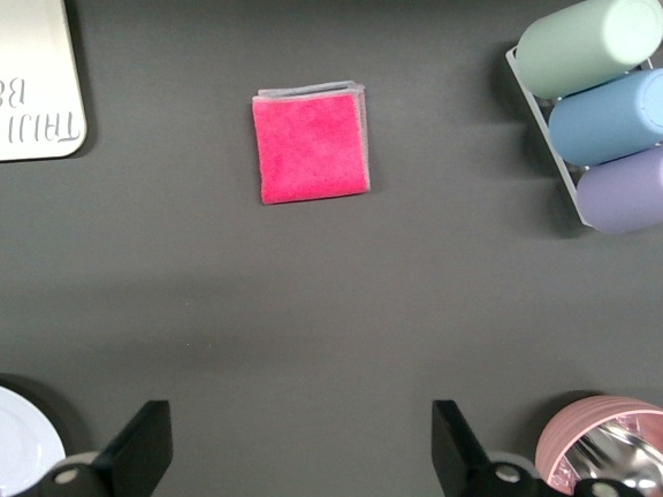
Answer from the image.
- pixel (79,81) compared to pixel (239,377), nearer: Pixel (79,81).
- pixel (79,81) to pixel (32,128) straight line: 75 mm.
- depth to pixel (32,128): 482 mm.
